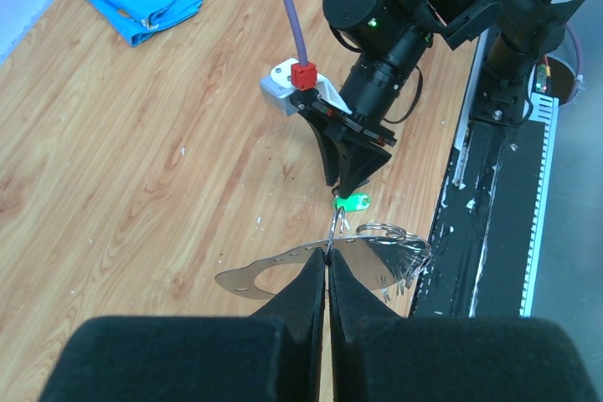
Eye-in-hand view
what sideways move puts the gripper in line with the green key? No need to be exact. -> I need to move sideways to line up with the green key, and the move is 3 cm to the right.
Going 10 cm along the direction the fingers point: short of the green key still? -> Yep.
